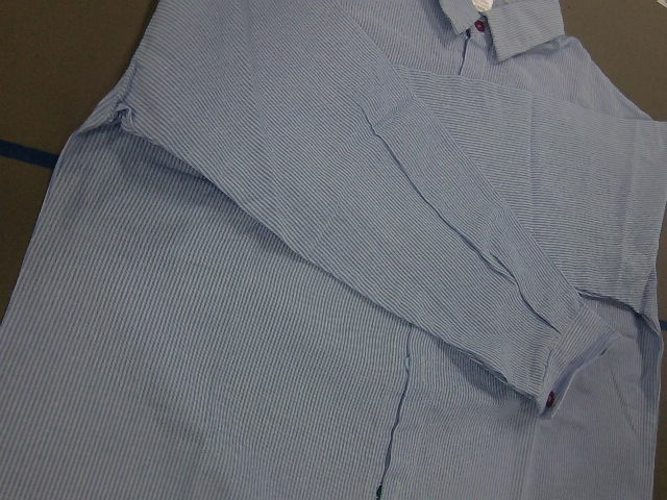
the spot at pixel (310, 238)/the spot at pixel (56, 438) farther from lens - The spot at pixel (310, 238).
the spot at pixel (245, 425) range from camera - 0.32 meters.
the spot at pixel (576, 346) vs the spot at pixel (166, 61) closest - The spot at pixel (166, 61).
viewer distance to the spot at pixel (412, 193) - 0.40 meters.
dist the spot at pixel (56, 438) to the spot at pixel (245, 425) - 0.11 meters.
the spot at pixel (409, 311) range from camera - 0.38 meters.
